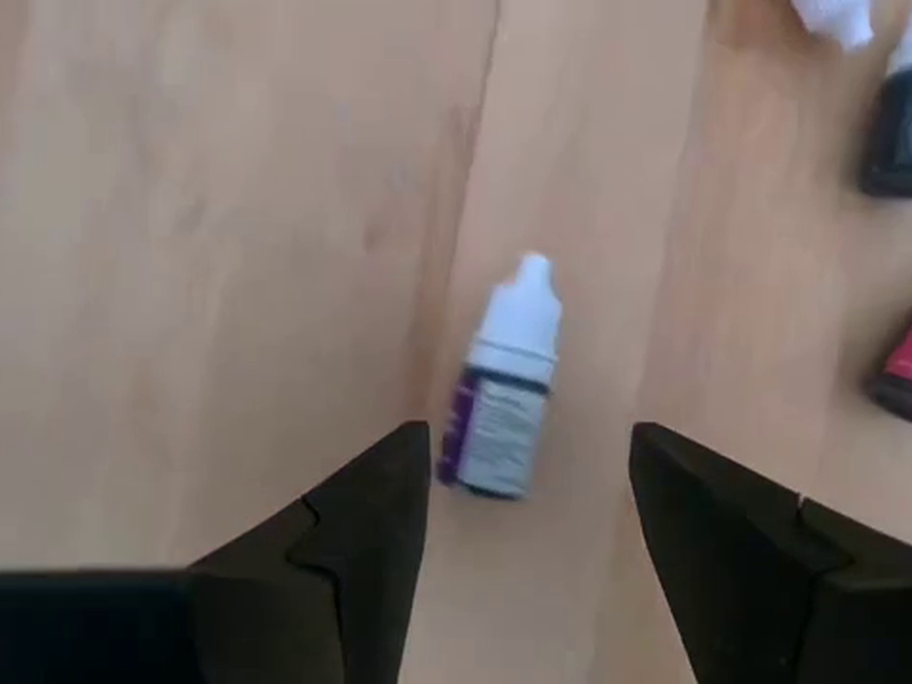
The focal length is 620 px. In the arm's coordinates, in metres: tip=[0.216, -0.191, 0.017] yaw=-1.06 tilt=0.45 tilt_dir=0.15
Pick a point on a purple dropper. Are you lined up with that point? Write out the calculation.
Purple dropper: pixel (504, 386)
Going straight down, the gripper lands at: (514, 446)
Offset right in the picture ≈ -0.002 m
Offset up in the picture ≈ 0.013 m
Picture right, in the arm's axes = (cos(yaw), sin(yaw)) = (cos(-1.06), sin(-1.06)) = (0.489, -0.872)
Picture up, in the arm's axes = (-sin(yaw), cos(yaw)) = (0.872, 0.489)
Move = offset right × picture right + offset up × picture up = -0.002 × (0.489, -0.872) + 0.013 × (0.872, 0.489) = (0.010, 0.008) m
Goal = tip + move = (0.216, -0.191) + (0.010, 0.008) = (0.226, -0.183) m
Length of the move = √(0.010² + 0.008²) = 0.013 m
Lined up (within 0.02 m)? 0.013 < 0.02, so yes
